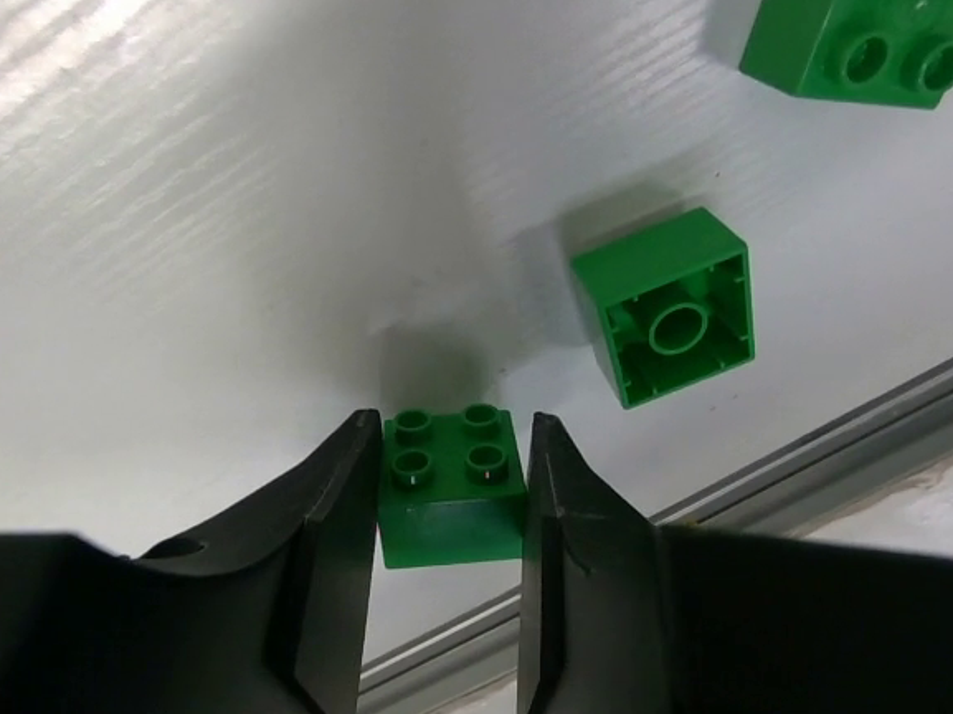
Input: If you crop this photo a little at a time from the bottom edge, which of the small green brick at x=425, y=528 or the green lego at x=668, y=288 gets cut off first?
a: the green lego
b: the small green brick
Output: b
Input: Between the claim that the green lego at x=668, y=288 is further left than the small green brick at x=425, y=528 and the claim that the small green brick at x=425, y=528 is further left than the green lego at x=668, y=288, which is correct, the first claim or the second claim?
a: the first claim
b: the second claim
Output: b
Input: After mirroring the image horizontally, which of the two has the larger x coordinate, the small green brick at x=425, y=528 or the green lego at x=668, y=288?
a: the green lego
b: the small green brick
Output: b
